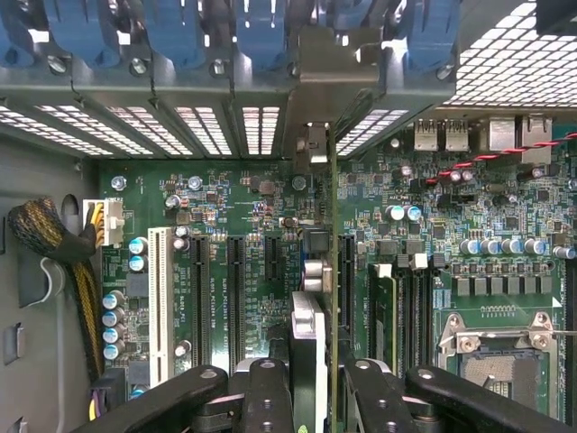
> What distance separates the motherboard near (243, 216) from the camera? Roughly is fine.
20cm
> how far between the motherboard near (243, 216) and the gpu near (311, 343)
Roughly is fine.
10cm
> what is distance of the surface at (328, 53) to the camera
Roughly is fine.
9cm
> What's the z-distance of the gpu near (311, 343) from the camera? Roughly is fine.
12cm
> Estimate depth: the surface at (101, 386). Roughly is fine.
18cm
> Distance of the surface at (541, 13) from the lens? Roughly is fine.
8cm
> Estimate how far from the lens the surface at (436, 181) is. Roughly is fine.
20cm
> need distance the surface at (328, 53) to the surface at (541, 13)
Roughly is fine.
5cm
